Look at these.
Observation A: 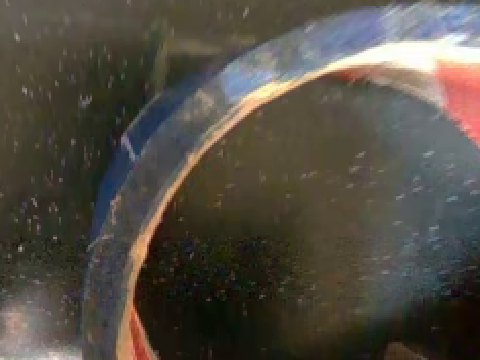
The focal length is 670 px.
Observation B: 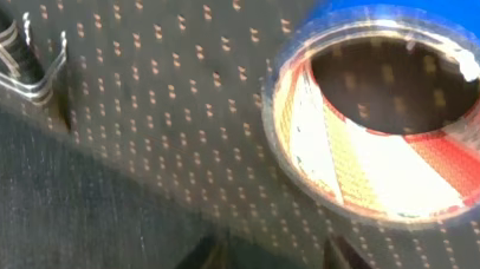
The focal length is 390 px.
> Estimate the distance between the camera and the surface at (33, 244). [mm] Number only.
294
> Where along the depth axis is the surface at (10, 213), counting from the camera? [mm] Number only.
306
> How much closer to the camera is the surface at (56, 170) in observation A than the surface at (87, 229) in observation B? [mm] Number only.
174
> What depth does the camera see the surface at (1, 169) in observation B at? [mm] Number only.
326
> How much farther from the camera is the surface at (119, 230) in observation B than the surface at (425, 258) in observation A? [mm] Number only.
162
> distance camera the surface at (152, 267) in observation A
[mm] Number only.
138
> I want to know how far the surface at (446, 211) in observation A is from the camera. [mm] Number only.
147
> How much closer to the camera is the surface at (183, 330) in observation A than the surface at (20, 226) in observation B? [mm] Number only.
161
